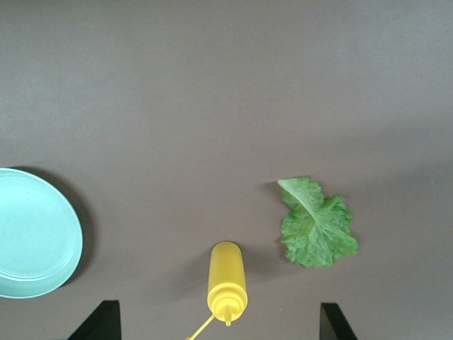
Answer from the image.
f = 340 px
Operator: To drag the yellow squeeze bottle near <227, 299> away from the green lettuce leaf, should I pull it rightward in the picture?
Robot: no
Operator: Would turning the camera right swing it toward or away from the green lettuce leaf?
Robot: toward
